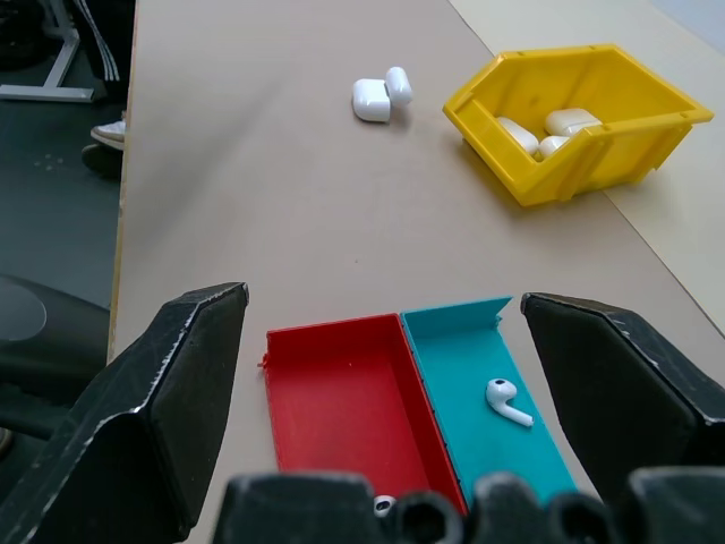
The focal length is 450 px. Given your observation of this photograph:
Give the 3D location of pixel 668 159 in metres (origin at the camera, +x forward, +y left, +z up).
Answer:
(0.423, -0.297, 0.106)

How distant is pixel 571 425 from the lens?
82 millimetres

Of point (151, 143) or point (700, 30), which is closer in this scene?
point (151, 143)

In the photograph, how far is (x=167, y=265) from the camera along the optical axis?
266 mm

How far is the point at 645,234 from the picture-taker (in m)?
0.350

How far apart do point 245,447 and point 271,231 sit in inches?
5.54

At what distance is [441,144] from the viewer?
389 mm

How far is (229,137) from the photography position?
351 millimetres

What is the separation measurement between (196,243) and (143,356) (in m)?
0.231

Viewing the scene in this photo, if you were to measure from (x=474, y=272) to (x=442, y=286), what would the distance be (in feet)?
0.092

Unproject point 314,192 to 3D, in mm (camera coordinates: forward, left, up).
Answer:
(328, 32, 57)

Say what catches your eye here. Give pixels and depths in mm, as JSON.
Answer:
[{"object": "open case", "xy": [378, 93], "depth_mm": 391}]

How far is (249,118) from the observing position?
0.371 m

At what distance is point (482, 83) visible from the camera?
36.2 cm

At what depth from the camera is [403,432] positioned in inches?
8.68

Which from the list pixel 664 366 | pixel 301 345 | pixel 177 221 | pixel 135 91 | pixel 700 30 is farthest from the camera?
pixel 700 30

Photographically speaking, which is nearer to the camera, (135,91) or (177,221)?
(177,221)

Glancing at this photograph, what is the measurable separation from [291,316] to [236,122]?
193 mm
